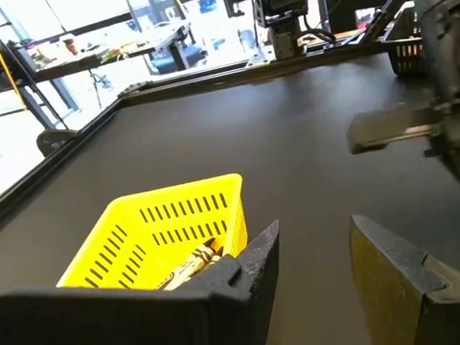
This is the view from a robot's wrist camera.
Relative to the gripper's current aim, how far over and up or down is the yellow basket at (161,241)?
Left 11.1 cm and down 8.8 cm.
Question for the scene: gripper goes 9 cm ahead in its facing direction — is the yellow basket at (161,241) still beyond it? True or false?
True.
